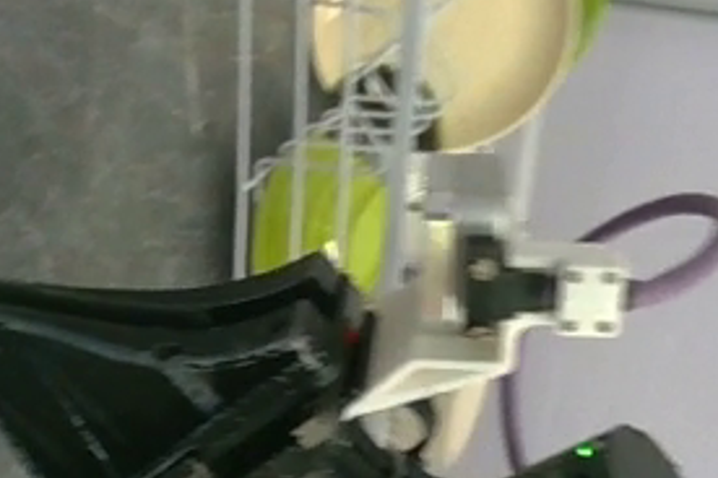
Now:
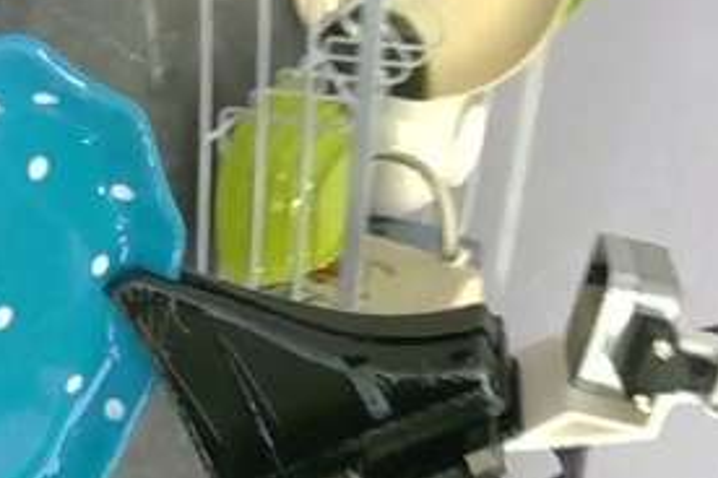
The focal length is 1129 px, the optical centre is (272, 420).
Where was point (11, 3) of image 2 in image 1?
[78, 59]
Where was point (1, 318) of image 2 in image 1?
moved
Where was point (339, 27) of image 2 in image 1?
[362, 84]
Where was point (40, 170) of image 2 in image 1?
moved
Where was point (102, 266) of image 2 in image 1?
moved
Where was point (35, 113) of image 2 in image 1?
moved
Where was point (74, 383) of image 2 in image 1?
moved
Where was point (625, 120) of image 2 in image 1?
[614, 173]
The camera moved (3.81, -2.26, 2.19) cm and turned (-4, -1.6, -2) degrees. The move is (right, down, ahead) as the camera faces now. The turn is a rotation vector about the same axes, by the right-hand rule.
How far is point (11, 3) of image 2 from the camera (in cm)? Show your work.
Match in image 1: (78, 59)
Lens distortion: small
Corrected for the turn = (78, 59) rotated by (4, 1.6, 2) degrees = (120, -34)
Parallax in x = 120 − 11 = 109 px
Pixels from centre = 120 − 272 = -152 px
Depth = (focal length × move right − pixels from centre × move ahead) ÷ parallax = (1129 × 3.81 − (-152) × 2.19) ÷ 109 = (4301.49 − (-332.88)) ÷ 109 = 4634.37 ÷ 109 = 42.5 cm
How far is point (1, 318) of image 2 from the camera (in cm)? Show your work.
Match in image 1: it moved, so can't triangulate
Depth by eye ≈ 33.1 cm
